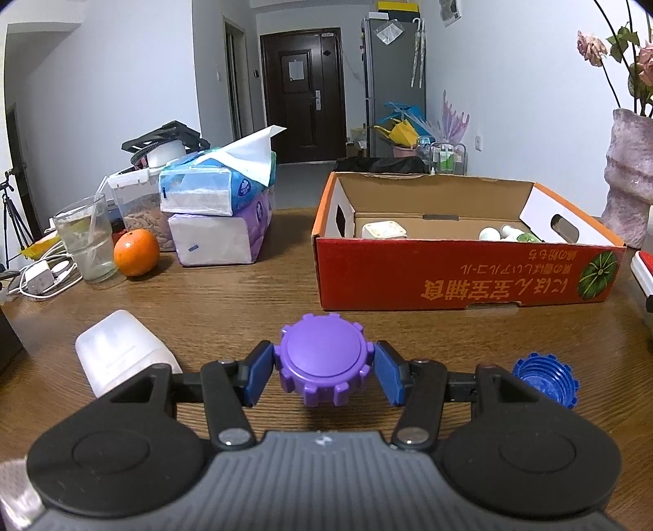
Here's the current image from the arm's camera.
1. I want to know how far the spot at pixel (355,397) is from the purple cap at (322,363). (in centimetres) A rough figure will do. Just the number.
7
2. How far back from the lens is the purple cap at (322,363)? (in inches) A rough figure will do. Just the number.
5
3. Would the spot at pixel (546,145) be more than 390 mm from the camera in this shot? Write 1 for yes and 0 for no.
1
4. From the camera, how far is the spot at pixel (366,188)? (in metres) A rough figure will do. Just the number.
0.43
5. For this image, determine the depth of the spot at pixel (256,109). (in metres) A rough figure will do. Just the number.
3.70
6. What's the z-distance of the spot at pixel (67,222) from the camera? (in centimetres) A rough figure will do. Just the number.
29
